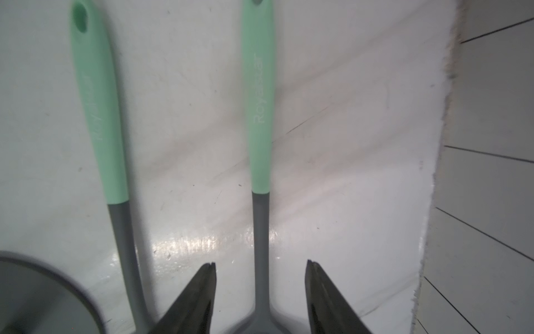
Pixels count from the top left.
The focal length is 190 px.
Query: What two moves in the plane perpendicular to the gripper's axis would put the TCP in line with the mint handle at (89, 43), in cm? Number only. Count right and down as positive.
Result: -9.4, -9.9
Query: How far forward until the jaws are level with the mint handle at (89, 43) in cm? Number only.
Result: 5.5
